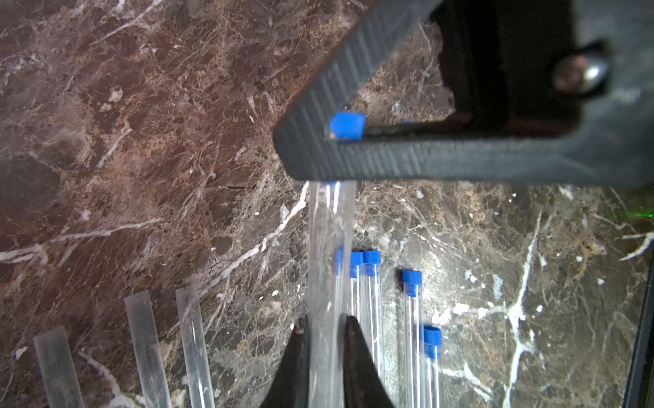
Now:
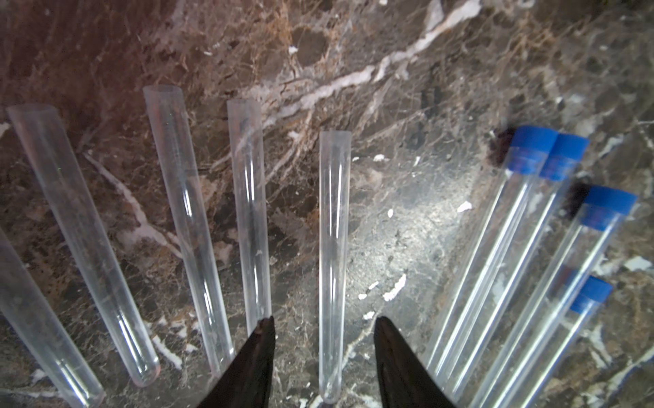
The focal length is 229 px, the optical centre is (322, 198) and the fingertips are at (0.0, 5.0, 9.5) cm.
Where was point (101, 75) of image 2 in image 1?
[97, 295]
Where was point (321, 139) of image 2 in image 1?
[237, 293]
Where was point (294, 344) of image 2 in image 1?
out of view
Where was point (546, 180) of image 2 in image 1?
[370, 277]
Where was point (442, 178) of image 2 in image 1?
[316, 292]
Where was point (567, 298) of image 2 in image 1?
[424, 349]
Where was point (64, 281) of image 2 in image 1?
out of view
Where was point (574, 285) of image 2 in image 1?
[423, 338]
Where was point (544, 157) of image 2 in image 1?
[362, 266]
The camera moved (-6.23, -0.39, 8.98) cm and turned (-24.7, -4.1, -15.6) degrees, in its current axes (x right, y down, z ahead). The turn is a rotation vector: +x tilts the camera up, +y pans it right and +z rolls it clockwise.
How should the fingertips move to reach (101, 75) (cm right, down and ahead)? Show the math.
Same point in image 1: (97, 295)
Lens distortion: small, but non-square pixels can throw off triangulation
Depth: about 11.0 cm
Right of the camera: about -10.6 cm
Down from the camera: about -5.6 cm
From the fingertips = (right, down, depth) - fingertips = (-10.6, -5.6, 11.0) - (0.0, 5.0, 9.5) = (-10.6, -10.6, 1.5) cm
Is that point where the fingertips would close? no
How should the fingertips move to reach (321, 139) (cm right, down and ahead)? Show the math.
Same point in image 1: (237, 293)
Lens distortion: small
With the camera's turn undone = (237, 293) rotated by (24.7, 4.1, 15.6) degrees = (252, 168)
Disparity in x = 252 - 321 = -69 px
Pixels from centre = 252 - 322 = -70 px
Depth = (focal length * move right - pixels from centre * move ahead) / disparity = (229 * (-6.23) - (-70) * 8.98) / (-69) = (-1426.67 - (-628.6)) / (-69) = -798.07 / (-69) = 11.6 cm
Right of the camera: about 0.0 cm
Down from the camera: about -2.8 cm
From the fingertips = (right, down, depth) - fingertips = (0.0, -2.8, 11.6) - (0.0, 5.0, 9.5) = (0.0, -7.8, 2.1) cm
Is that point where the fingertips would close? no
